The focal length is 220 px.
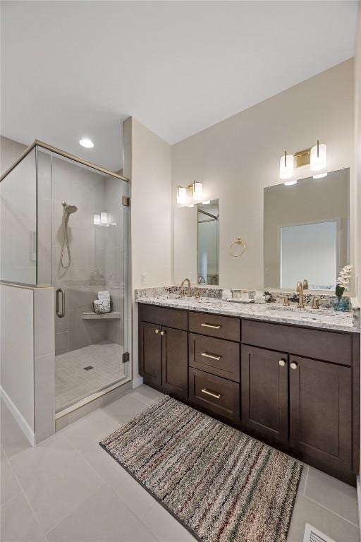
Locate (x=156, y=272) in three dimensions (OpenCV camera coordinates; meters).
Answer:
(-0.27, 0.02, 2.48)

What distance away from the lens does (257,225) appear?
6.80 ft

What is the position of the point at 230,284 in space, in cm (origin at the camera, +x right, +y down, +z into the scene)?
(51, 13, 223)

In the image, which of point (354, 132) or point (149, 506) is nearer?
point (149, 506)

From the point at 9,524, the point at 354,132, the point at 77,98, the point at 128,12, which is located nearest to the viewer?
the point at 9,524

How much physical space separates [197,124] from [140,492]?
9.92ft

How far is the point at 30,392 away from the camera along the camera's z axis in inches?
60.1

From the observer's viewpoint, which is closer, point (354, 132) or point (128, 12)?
point (128, 12)

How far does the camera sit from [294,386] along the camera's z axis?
4.27 ft

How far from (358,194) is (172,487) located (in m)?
1.99

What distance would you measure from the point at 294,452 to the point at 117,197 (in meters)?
2.41

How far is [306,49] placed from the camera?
156 centimetres

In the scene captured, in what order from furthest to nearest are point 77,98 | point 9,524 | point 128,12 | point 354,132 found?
point 77,98
point 354,132
point 128,12
point 9,524

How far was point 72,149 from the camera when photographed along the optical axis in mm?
2814

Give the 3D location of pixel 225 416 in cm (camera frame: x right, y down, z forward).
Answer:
(33, 107, 161)

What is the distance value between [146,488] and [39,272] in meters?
1.48

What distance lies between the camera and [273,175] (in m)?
1.99

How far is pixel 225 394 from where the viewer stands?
5.25 feet

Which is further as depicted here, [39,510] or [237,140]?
[237,140]

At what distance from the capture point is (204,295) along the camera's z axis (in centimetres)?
238

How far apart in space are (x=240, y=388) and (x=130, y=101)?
259cm

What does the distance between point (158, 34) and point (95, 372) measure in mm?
2645

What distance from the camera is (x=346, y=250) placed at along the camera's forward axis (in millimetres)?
1624
